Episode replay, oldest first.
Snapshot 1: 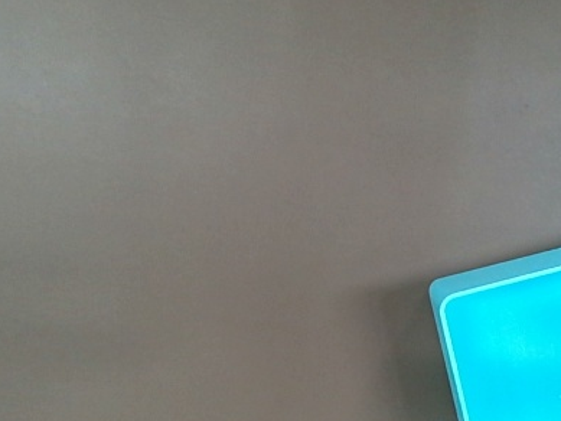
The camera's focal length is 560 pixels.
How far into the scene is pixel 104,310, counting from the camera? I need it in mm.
570

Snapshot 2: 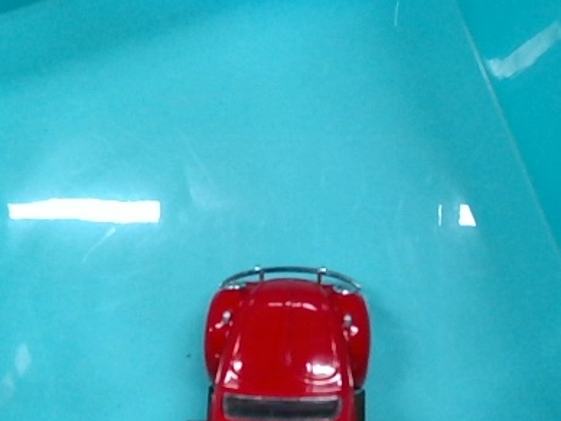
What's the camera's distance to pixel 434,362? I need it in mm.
170

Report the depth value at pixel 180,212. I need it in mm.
191

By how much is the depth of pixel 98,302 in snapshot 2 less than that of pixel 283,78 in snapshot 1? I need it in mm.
354

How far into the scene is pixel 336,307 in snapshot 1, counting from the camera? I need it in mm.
555

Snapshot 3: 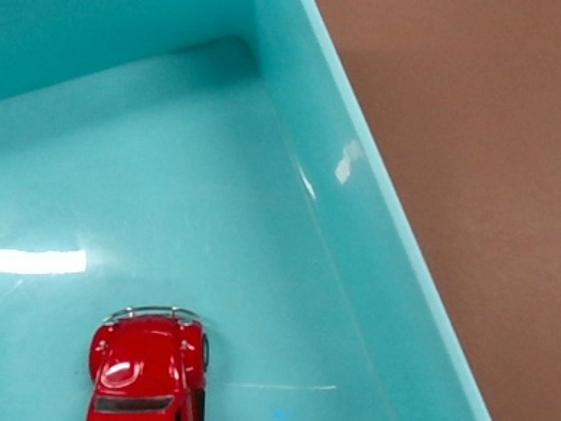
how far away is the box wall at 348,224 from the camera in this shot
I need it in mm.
220

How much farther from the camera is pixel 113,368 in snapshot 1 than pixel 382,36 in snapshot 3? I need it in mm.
273

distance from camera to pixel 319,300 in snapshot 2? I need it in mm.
148

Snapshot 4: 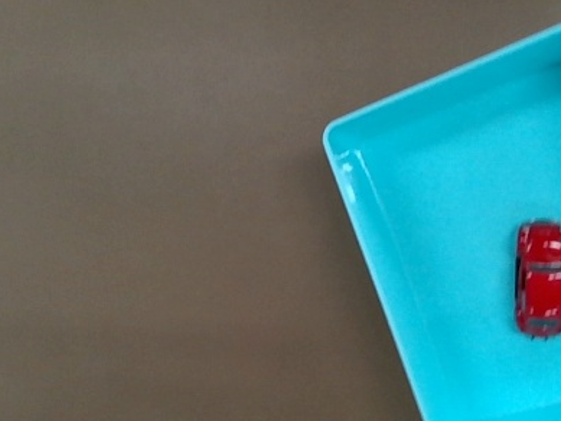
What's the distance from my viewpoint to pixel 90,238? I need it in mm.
659

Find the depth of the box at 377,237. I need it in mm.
504

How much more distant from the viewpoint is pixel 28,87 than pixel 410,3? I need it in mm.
145

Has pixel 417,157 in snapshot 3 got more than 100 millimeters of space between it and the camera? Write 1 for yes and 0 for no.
1

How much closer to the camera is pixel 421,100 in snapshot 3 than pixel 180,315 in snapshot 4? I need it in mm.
338

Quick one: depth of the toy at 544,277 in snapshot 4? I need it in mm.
466

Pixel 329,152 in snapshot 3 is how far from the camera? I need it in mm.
211

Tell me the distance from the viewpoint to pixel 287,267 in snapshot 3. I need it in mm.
259

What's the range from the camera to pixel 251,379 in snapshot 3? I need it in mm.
244

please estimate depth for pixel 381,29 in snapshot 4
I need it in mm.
537

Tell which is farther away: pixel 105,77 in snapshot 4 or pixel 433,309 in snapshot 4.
pixel 105,77 in snapshot 4

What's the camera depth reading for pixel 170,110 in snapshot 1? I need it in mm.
551

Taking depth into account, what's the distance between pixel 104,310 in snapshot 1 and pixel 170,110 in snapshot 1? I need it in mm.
211

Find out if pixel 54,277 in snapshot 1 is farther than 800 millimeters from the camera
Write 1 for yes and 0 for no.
0

